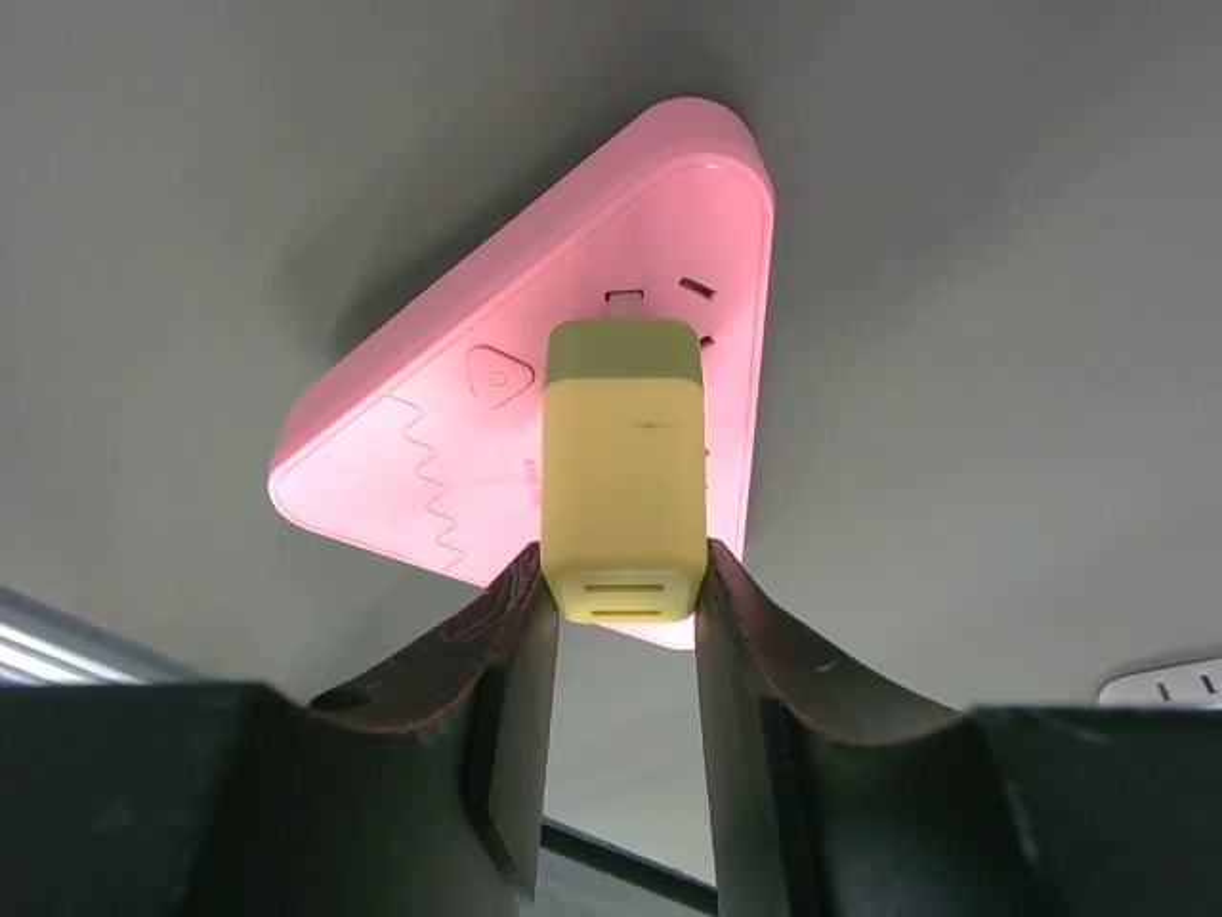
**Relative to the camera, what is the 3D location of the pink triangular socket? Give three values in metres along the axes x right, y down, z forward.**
-0.046, -0.002, 0.166

